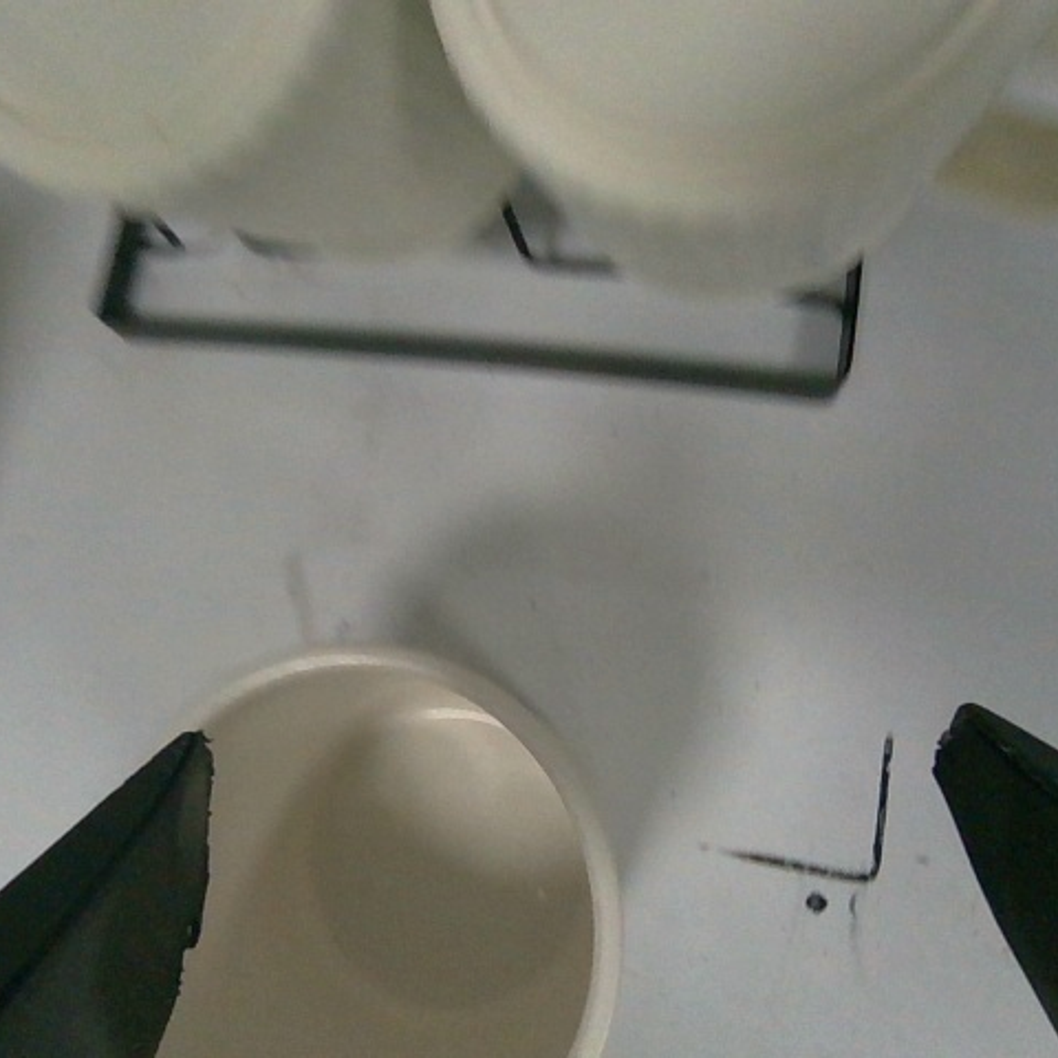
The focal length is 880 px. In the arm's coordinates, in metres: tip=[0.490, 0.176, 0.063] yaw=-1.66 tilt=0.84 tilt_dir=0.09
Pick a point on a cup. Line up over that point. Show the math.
Cup: pixel (415, 891)
Where the gripper would land: (570, 759)
Gap right in the picture ≈ -0.048 m
Gap up in the picture ≈ -0.029 m
Picture right, in the arm's axes = (cos(yaw), sin(yaw)) = (cos(-1.66), sin(-1.66)) = (-0.089, -0.996)
Picture up, in the arm's axes = (-sin(yaw), cos(yaw)) = (0.996, -0.089)
Move = gap right × picture right + gap up × picture up = -0.048 × (-0.089, -0.996) + (-0.029) × (0.996, -0.089) = (-0.025, 0.050) m
Target = tip + move = (0.490, 0.176) + (-0.025, 0.050) = (0.465, 0.226) m
Distance to move = √((-0.025)² + 0.050²) = 0.056 m
Lined up before moving (within 0.02 m)? 0.056 ≥ 0.02, so no
